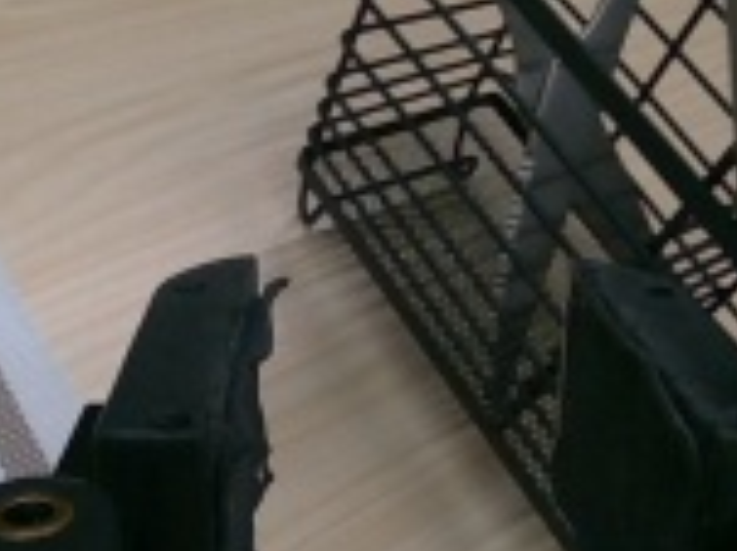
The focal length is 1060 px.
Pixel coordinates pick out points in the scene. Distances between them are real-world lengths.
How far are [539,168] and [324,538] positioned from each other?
11.1 cm

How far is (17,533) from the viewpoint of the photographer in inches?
2.61

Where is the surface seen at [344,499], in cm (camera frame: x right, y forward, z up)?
(-0.7, 28.6, -6.1)

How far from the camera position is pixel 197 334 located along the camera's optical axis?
89 millimetres

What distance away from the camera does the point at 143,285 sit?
307 millimetres

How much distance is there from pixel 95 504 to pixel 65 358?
0.226m

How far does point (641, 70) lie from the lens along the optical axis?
43.0 cm

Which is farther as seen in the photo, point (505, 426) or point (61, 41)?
point (61, 41)

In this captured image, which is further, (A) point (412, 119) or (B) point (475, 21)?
(B) point (475, 21)

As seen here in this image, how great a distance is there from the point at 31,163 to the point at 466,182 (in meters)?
0.142

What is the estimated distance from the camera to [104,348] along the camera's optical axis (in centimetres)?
29.1

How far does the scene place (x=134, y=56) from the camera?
357mm

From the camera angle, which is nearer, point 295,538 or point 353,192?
point 295,538

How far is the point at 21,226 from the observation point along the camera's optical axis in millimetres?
306

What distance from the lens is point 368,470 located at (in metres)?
0.293

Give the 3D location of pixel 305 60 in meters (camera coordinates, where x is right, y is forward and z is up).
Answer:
(-0.023, 0.379, 0.076)

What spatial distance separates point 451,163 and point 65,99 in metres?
0.128
